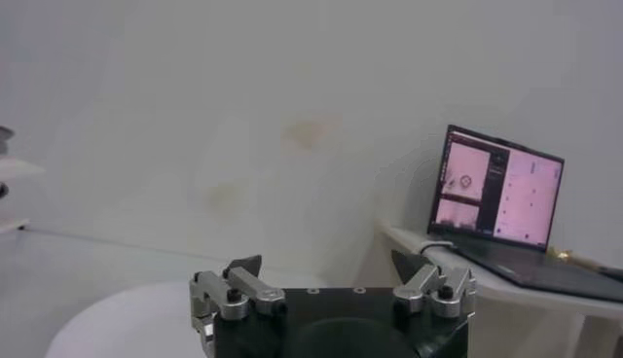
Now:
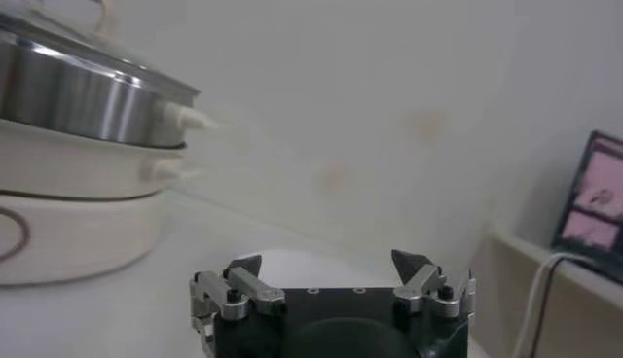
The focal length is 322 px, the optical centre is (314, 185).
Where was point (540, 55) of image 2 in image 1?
[400, 59]
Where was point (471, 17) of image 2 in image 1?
[333, 27]
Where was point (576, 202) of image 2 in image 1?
[444, 190]
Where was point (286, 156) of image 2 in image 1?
[166, 180]
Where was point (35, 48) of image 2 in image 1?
out of view
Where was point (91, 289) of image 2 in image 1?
out of view
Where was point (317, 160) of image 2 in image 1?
[201, 180]
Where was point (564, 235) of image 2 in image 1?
[437, 221]
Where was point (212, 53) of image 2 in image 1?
[64, 79]
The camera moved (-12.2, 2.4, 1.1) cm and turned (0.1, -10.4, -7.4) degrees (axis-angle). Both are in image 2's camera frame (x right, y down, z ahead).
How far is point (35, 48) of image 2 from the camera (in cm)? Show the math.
Same point in image 1: out of view, so can't triangulate
Depth ≈ 24.1 cm
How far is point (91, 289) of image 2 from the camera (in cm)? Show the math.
Same point in image 1: out of view, so can't triangulate
Depth ≈ 32.1 cm
